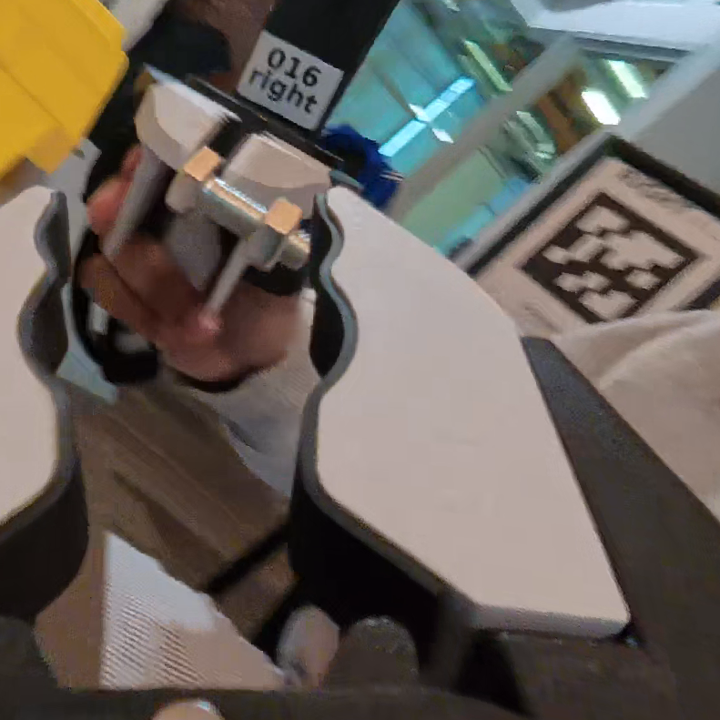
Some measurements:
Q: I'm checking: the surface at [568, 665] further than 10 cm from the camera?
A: No
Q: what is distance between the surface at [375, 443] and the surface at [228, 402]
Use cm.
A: 35.0 cm
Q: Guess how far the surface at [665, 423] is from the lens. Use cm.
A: 42.3 cm
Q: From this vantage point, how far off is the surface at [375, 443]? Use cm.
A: 8.2 cm
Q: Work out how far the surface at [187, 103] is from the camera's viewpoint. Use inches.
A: 7.8 in
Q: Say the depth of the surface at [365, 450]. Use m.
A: 0.081 m
